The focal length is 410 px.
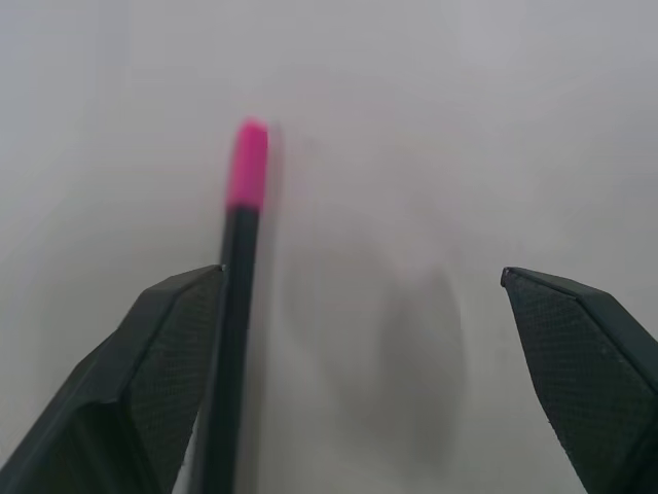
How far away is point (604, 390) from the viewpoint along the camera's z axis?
0.218ft

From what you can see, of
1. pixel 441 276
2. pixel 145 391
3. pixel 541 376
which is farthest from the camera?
pixel 441 276

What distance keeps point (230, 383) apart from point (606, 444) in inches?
3.03

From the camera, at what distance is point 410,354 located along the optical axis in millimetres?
113

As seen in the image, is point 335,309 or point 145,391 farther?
point 335,309

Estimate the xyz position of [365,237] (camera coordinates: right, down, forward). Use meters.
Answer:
(0.011, -0.004, 0.122)

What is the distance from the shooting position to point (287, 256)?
11.9 cm

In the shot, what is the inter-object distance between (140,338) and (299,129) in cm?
8.8

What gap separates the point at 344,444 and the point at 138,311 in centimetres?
6.5

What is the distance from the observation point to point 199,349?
82 millimetres

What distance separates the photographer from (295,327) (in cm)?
11.3

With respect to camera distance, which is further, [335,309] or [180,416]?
[335,309]

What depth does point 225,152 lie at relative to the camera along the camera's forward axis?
126 mm

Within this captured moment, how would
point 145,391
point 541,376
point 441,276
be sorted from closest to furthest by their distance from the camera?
point 145,391
point 541,376
point 441,276

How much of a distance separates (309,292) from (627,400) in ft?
0.249

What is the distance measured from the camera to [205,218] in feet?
0.394

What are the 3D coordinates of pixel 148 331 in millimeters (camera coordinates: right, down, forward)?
(-29, 13, 64)

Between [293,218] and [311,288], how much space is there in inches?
0.86

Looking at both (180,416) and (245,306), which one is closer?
(180,416)

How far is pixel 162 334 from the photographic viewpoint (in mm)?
66

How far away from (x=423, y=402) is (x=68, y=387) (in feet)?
0.274

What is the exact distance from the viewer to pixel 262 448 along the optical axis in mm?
103

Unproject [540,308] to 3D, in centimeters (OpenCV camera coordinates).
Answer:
(4.4, 1.2, 8.5)
